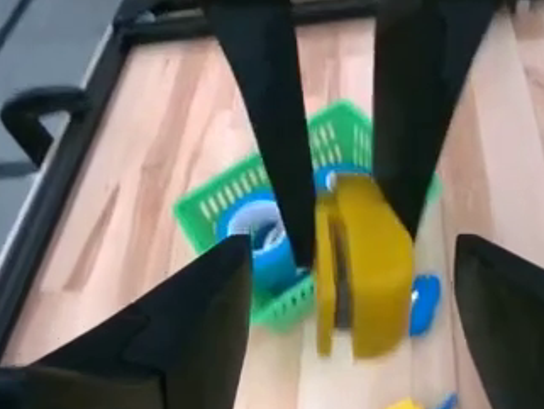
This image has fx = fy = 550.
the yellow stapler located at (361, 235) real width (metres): 0.017
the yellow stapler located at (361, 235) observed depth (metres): 0.097
